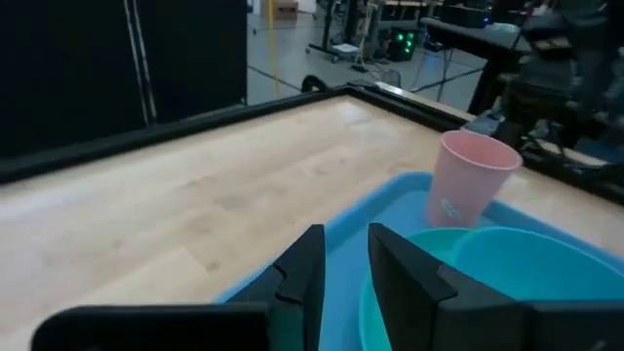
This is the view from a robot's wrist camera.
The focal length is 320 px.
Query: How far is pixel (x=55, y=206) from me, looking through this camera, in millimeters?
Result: 340mm
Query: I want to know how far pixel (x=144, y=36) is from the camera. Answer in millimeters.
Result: 1954mm
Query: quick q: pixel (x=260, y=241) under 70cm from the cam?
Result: Yes
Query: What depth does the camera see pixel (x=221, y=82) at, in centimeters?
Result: 258.8cm
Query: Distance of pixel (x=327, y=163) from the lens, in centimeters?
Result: 49.3cm
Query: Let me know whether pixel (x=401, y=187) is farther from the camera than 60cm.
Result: No
